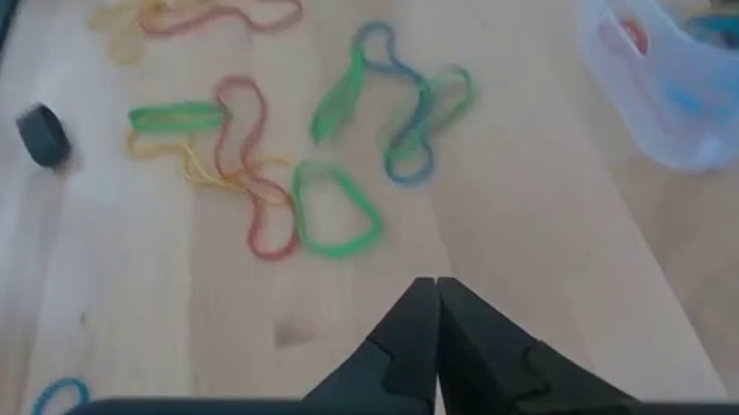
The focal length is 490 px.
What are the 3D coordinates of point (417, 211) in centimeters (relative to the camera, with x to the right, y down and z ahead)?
(2.6, 0.2, 26.7)

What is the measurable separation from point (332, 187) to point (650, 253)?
16.9 centimetres

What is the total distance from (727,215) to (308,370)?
0.21 metres

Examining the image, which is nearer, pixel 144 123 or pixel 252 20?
pixel 144 123

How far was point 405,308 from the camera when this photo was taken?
8.9cm

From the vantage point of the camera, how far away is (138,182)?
32.5 cm

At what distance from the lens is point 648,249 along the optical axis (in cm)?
22.7

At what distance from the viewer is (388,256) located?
25.6 centimetres

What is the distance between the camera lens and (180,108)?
0.36 m

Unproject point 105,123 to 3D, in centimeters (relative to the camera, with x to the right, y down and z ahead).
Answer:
(-19.2, -6.1, 36.6)

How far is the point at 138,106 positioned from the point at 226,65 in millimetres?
71

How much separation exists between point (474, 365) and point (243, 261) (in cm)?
21.6

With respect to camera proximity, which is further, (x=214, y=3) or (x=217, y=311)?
(x=214, y=3)

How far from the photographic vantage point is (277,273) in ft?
0.87

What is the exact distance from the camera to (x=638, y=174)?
0.25m

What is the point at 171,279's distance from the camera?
10.91 inches

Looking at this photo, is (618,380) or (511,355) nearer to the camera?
(511,355)

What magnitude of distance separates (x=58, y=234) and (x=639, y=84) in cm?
34.8

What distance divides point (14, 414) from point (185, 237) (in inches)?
4.85

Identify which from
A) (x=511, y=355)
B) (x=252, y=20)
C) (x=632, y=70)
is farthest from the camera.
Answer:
(x=252, y=20)

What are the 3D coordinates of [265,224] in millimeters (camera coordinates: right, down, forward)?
(-59, 10, 284)

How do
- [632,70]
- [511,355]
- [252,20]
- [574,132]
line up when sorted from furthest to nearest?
[252,20], [574,132], [632,70], [511,355]

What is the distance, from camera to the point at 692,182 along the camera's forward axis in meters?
0.24
